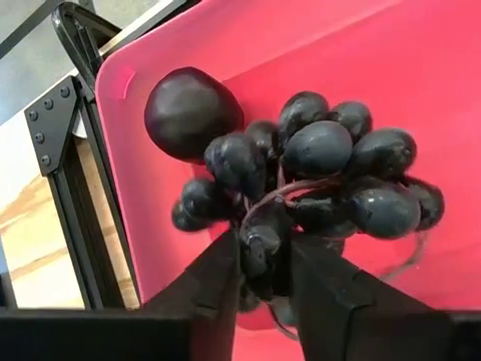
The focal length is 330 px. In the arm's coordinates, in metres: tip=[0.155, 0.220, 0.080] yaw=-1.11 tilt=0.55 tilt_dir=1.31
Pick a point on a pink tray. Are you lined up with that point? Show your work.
Pink tray: at (441, 61)
Where the gripper would land: (263, 240)
Offset right in the picture ≈ 0.065 m
Offset up in the picture ≈ 0.083 m
Picture right, in the arm's axes = (cos(yaw), sin(yaw)) = (cos(-1.11), sin(-1.11)) = (0.445, -0.896)
Picture up, in the arm's axes = (-sin(yaw), cos(yaw)) = (0.896, 0.445)
Move = offset right × picture right + offset up × picture up = 0.065 × (0.445, -0.896) + 0.083 × (0.896, 0.445) = (0.103, -0.021) m
New position = tip + move = (0.155, 0.220) + (0.103, -0.021) = (0.258, 0.199) m
Distance to move = √(0.103² + (-0.021)²) = 0.105 m
Lined up (within 0.02 m)? 0.105 ≥ 0.02, so no
